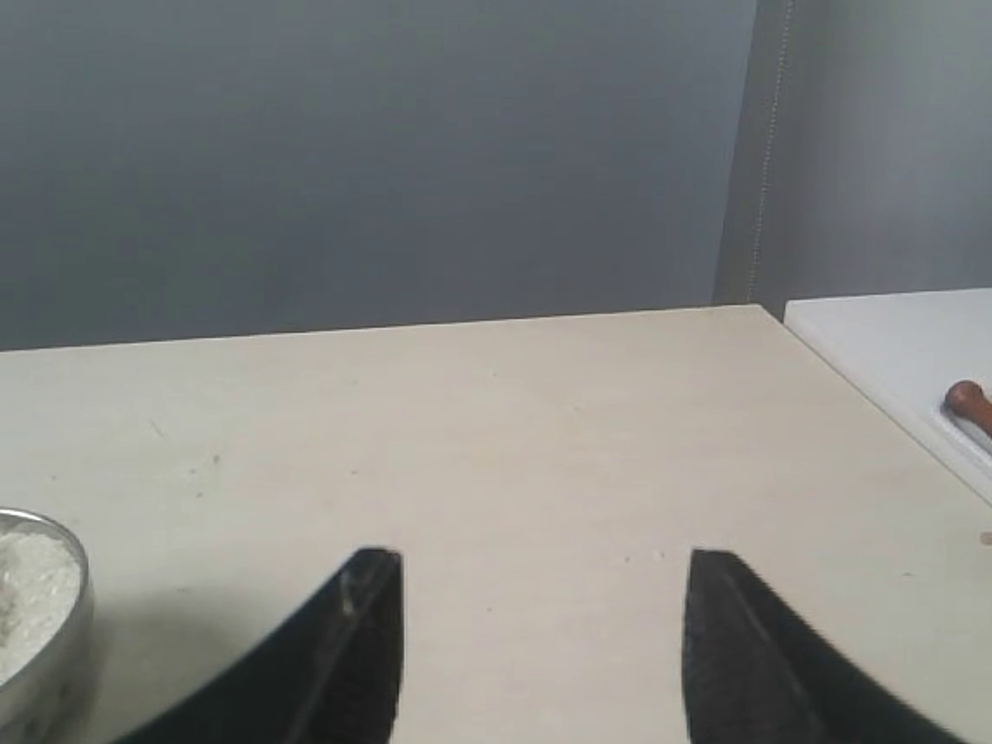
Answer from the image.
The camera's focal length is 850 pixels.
Q1. Left or right of the claw is the small steel bowl at (47, 684)?
A1. left

Q2. Need depth of the small steel bowl at (47, 684) from the camera. Measure in inches. A rough figure will do.
A2. 12 inches

Q3. Teleop question: on the wrist feed, do I drive up or down to aim at the small steel bowl at (47, 684)?
A3. down

